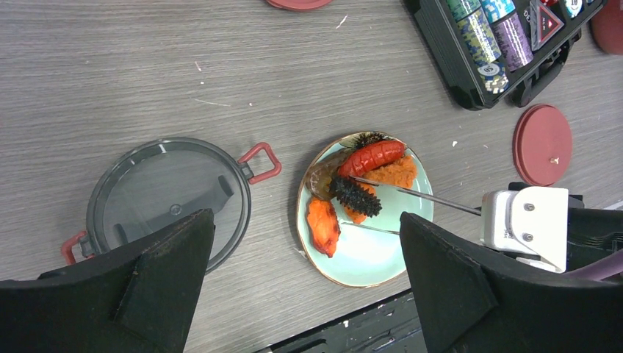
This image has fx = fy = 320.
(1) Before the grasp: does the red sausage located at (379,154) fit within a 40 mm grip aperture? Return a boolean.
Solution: True
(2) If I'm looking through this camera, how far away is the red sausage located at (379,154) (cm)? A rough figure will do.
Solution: About 38 cm
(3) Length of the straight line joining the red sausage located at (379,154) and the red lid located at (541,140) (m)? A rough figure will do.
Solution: About 0.35 m
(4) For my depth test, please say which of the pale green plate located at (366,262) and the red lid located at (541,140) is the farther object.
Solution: The red lid
